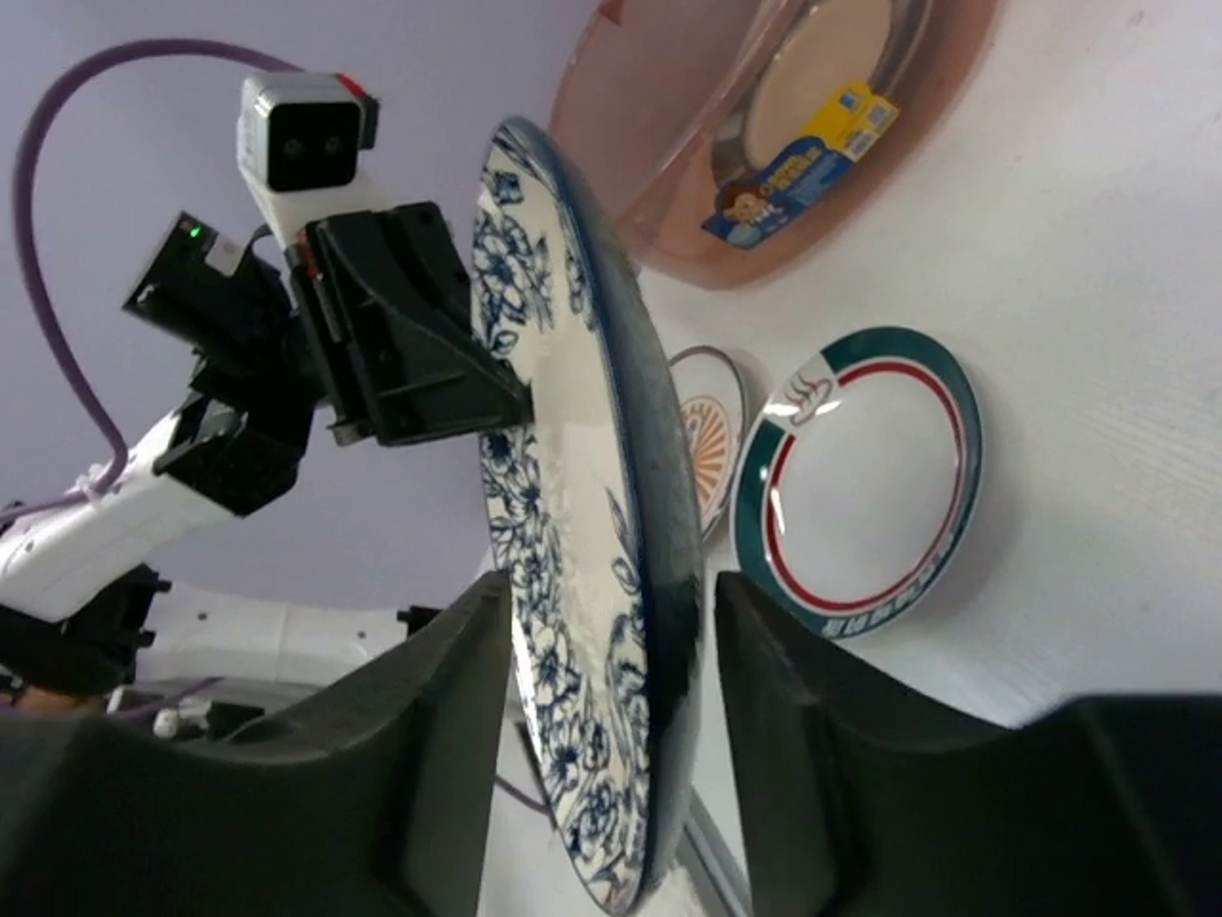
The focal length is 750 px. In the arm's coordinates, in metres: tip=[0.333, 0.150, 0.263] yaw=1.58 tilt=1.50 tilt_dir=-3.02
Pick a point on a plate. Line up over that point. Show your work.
Plate: pixel (863, 457)
Where the gripper would land: right of the picture
Offset right in the picture ≈ -0.125 m
Offset up in the picture ≈ 0.204 m
Picture right, in the arm's axes = (cos(yaw), sin(yaw)) = (cos(1.58), sin(1.58)) = (-0.009, 1.000)
Picture up, in the arm's axes = (-sin(yaw), cos(yaw)) = (-1.000, -0.009)
Move = offset right * picture right + offset up * picture up = -0.125 * (-0.009, 1.000) + 0.204 * (-1.000, -0.009) = (-0.203, -0.127) m
Goal = tip + move = (0.333, 0.150) + (-0.203, -0.127) = (0.130, 0.023) m
Length of the move = sqrt((-0.203)^2 + (-0.127)^2) = 0.239 m
Lined up to begin with (within 0.02 m)? 0.239 >= 0.02, so no
